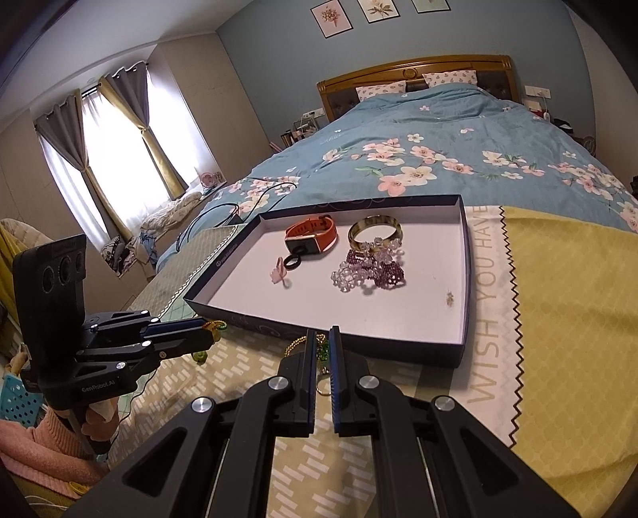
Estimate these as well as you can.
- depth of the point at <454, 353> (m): 0.126
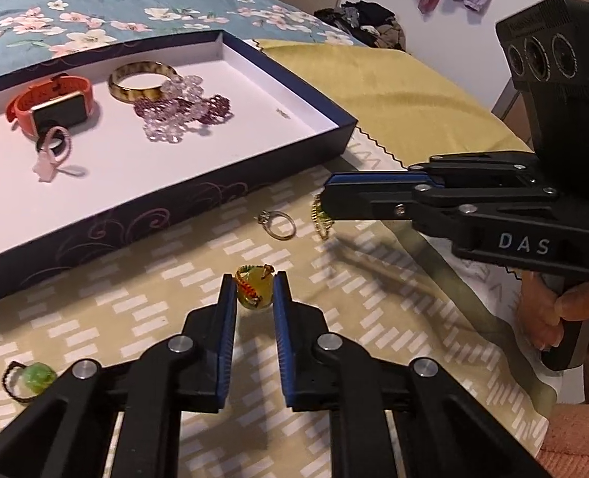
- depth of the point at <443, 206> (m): 0.117
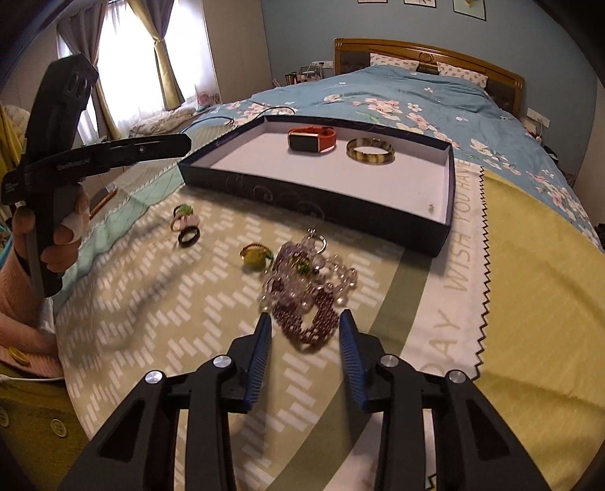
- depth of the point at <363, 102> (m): 0.590
